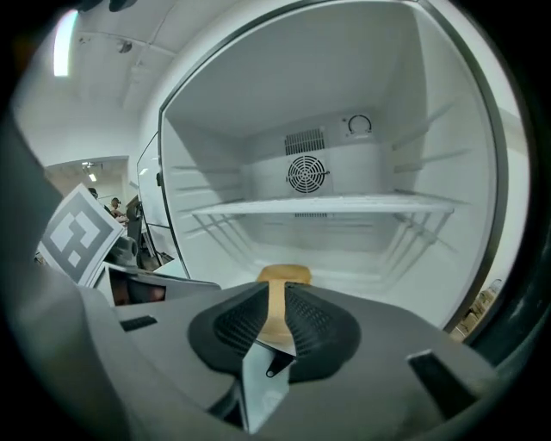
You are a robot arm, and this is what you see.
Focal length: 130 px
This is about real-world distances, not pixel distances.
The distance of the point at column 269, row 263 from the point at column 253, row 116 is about 0.370 m.
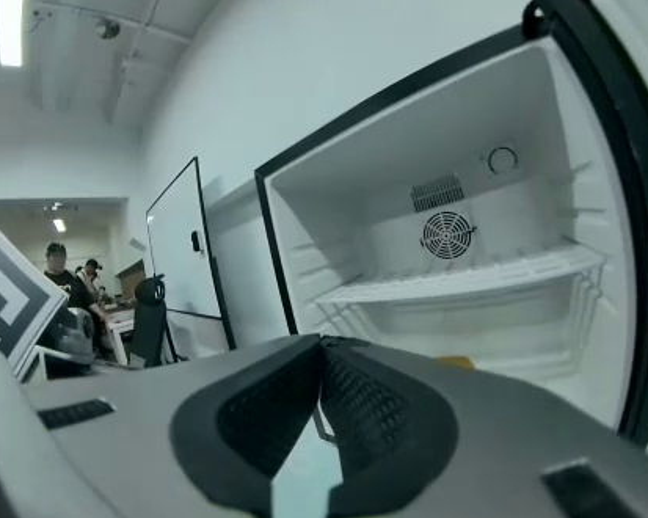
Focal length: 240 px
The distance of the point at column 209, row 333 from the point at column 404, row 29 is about 2.109 m.
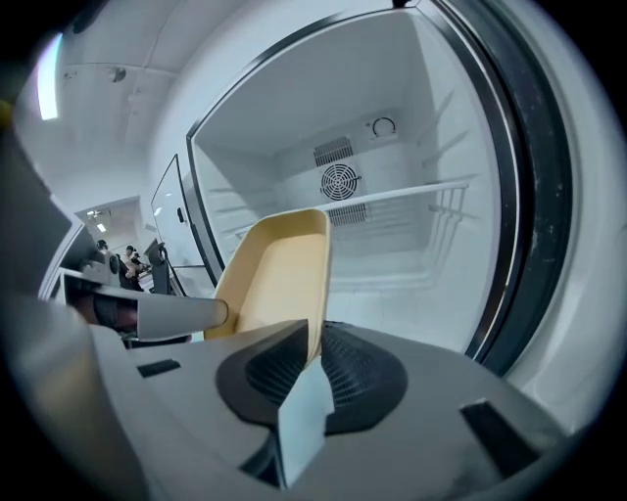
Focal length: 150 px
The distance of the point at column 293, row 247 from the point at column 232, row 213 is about 0.165 m.
